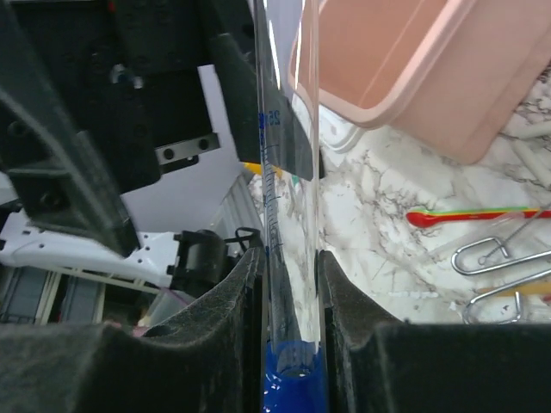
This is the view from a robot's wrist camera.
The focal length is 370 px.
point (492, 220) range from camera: 311 mm.
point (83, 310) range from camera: 2554 mm.
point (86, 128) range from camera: 174 mm.
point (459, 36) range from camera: 251 mm.
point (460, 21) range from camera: 238 mm.
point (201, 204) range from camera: 831 mm.
